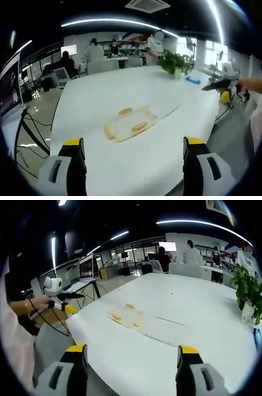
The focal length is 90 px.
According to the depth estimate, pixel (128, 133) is 280mm from the camera.
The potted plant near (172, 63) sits 742mm from the camera.
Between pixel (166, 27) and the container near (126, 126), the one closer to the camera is the container near (126, 126).
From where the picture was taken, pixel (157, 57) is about 1492mm away.
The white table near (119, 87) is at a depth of 606mm.
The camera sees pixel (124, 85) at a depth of 642mm.
